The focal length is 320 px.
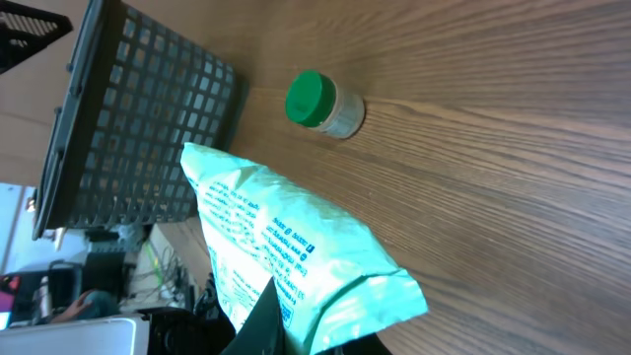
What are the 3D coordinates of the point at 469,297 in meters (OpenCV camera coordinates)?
(0.143, 0.110, 0.288)

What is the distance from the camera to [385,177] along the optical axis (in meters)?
0.377

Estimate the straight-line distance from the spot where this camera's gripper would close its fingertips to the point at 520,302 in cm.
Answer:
24.7

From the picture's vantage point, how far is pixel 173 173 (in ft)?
1.999

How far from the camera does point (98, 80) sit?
18.34 inches

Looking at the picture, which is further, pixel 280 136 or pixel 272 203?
pixel 280 136

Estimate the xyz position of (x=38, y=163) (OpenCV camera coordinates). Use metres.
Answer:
(-0.582, -0.028, 0.674)

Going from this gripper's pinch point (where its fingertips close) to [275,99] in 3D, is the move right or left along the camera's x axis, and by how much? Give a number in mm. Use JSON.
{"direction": "left", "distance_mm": 67}

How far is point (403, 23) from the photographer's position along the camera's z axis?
0.401 metres

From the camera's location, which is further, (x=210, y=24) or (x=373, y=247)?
(x=210, y=24)

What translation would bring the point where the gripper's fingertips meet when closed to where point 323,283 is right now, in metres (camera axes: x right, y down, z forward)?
(0.003, -0.010, -0.022)

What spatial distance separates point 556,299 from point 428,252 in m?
0.108

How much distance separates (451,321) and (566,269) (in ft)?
0.348

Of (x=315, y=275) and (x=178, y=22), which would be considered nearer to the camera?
(x=315, y=275)

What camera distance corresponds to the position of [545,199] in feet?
0.857

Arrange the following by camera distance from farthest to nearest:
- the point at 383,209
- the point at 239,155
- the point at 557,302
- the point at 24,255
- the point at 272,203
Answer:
the point at 24,255
the point at 239,155
the point at 383,209
the point at 557,302
the point at 272,203

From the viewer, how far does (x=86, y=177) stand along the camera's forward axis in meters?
0.502

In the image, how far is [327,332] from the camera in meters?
0.068

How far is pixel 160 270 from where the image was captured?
2.856m

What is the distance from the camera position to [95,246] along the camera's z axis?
3092mm

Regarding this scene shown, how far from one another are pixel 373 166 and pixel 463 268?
6.07 inches

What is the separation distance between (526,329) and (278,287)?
0.873 feet

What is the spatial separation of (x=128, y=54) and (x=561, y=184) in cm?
56.5

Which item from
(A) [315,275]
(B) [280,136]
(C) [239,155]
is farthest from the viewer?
(C) [239,155]

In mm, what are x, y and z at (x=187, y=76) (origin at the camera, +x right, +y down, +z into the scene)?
(-219, -175, 558)

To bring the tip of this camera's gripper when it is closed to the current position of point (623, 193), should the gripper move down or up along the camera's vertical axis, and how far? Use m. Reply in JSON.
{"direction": "up", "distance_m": 0.022}

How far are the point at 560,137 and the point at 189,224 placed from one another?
0.704m
